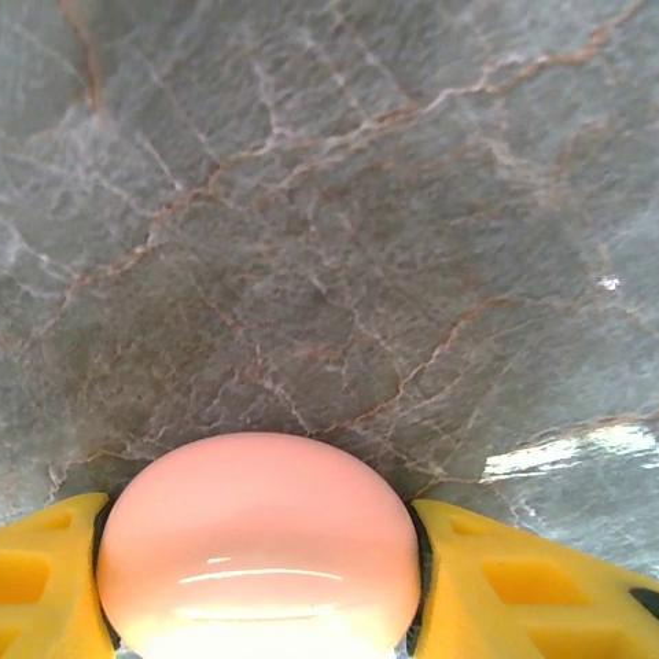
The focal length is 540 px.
- the round pale pink charging case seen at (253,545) depth value: 7.4 cm
